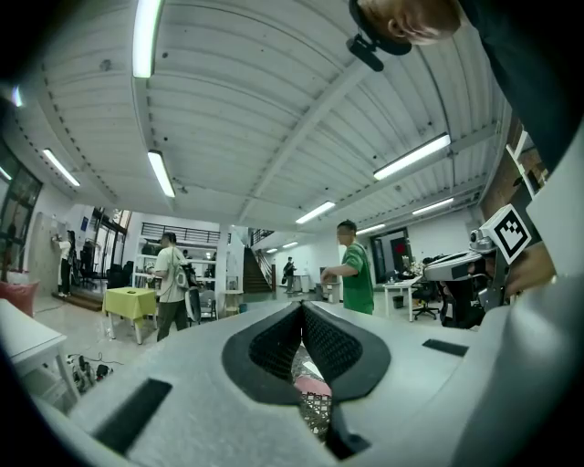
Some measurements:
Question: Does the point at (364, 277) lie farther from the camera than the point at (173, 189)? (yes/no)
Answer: No.

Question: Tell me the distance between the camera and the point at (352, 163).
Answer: Around 2.12 metres.

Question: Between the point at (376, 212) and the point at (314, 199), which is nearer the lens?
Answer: The point at (314, 199).

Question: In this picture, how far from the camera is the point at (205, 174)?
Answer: Around 2.13 metres.

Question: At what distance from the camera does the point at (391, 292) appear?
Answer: Around 4.48 metres.

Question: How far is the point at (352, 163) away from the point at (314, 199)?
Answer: Around 1.33 metres.

